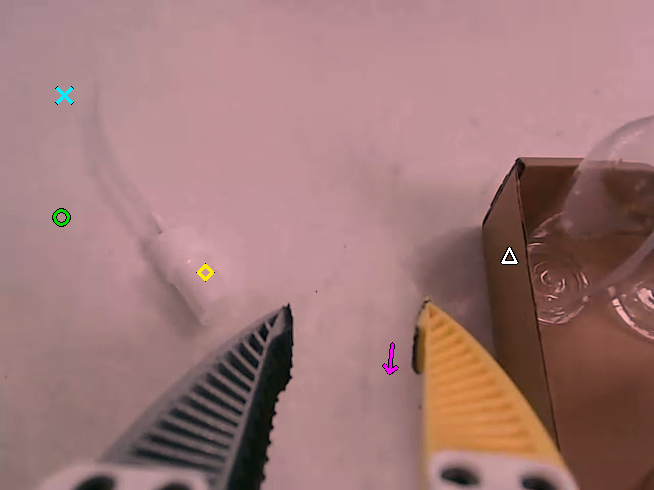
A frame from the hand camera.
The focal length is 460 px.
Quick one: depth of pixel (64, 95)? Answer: 23.3 cm
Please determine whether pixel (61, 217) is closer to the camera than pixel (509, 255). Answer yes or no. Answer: no
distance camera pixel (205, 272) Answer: 19.7 cm
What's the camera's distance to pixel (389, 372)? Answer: 18.4 cm
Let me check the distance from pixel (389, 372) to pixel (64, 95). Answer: 20.4 cm
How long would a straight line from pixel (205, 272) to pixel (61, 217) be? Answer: 7.0 cm
